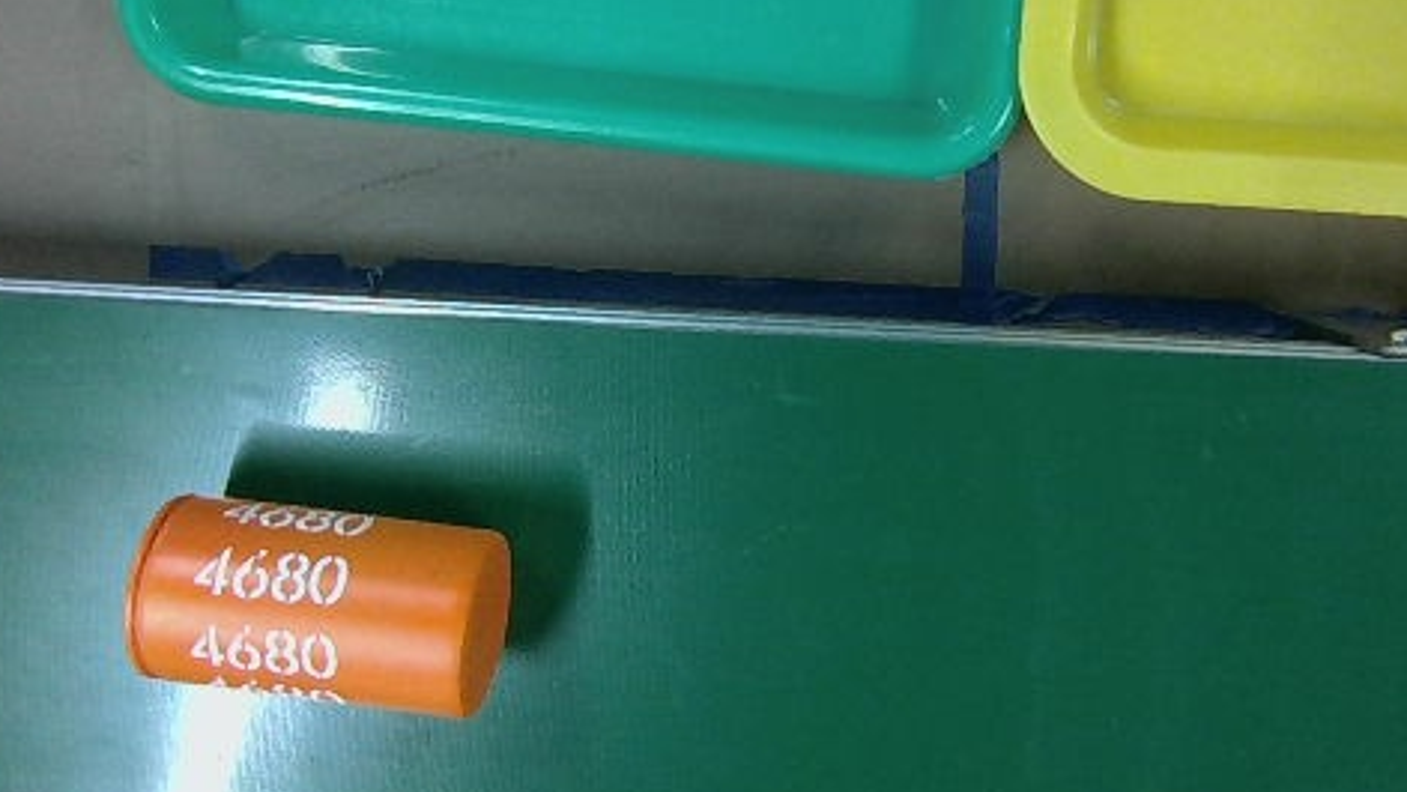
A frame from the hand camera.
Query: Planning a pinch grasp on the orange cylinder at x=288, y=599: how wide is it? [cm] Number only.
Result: 4.4
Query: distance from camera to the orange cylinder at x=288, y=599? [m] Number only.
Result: 0.324
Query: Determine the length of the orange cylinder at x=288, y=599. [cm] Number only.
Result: 8.6
